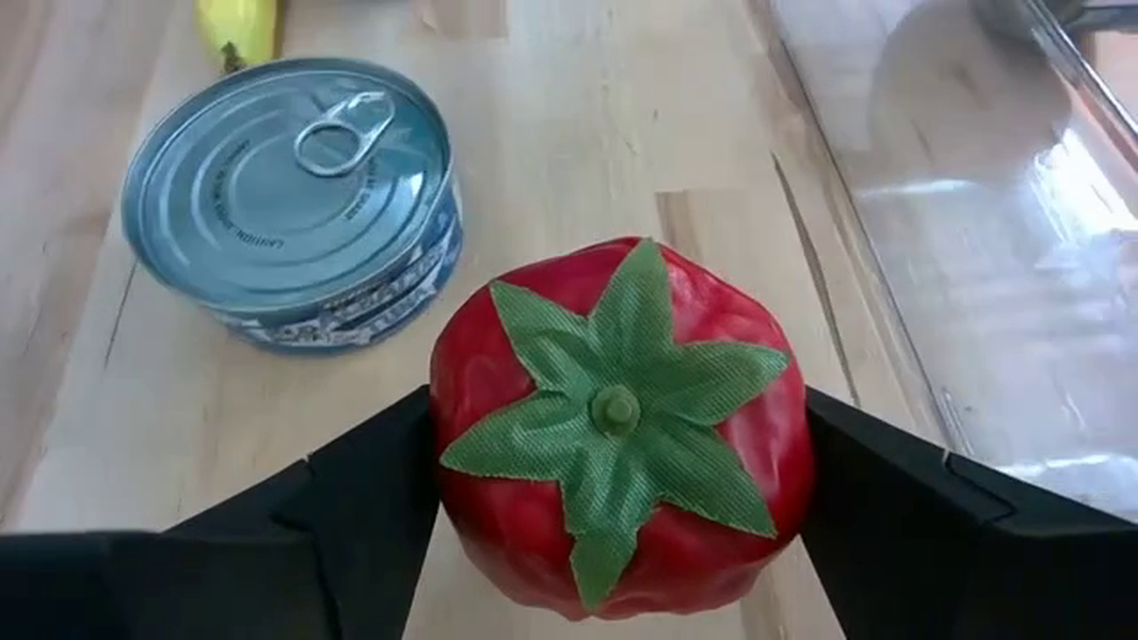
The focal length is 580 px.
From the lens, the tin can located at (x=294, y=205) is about 15.3cm away.
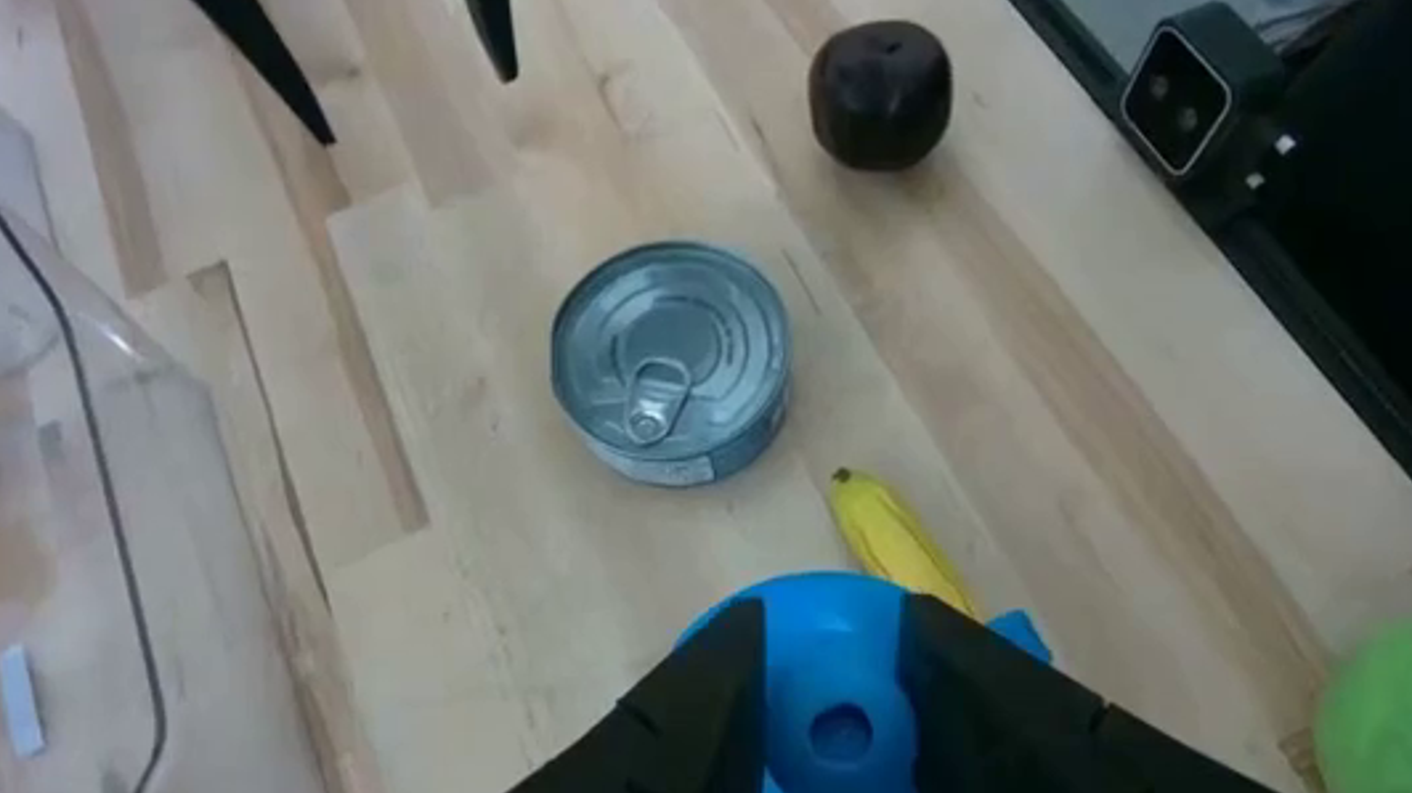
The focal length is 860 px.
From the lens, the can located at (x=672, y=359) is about 29.9cm away.
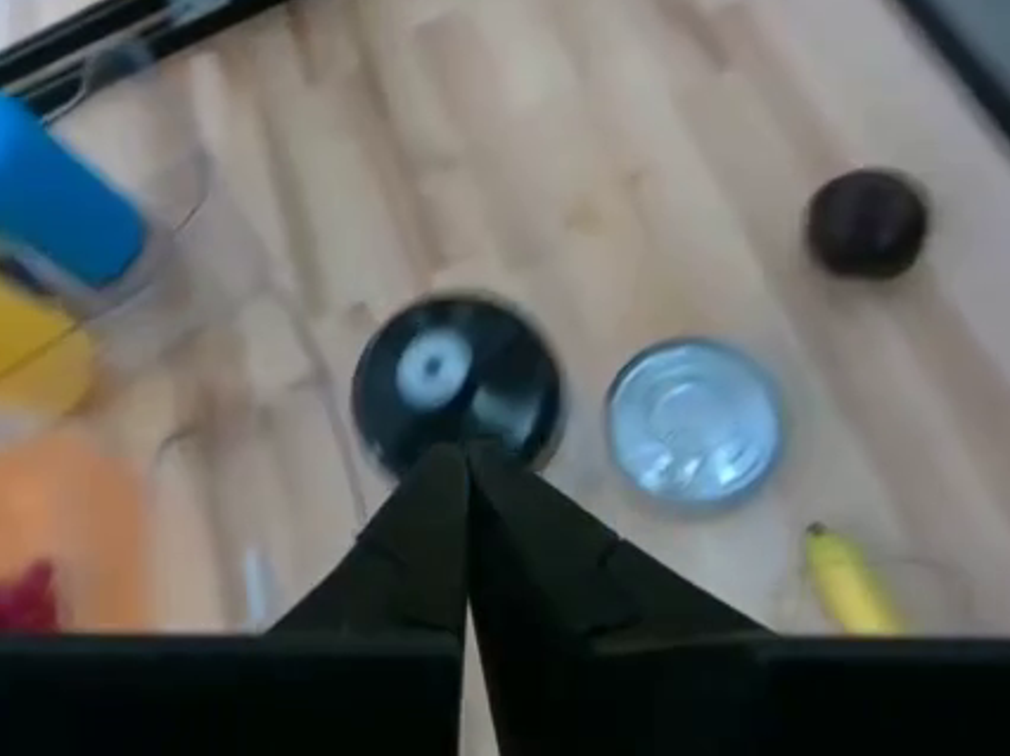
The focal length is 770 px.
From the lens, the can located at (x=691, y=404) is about 38.3cm away.
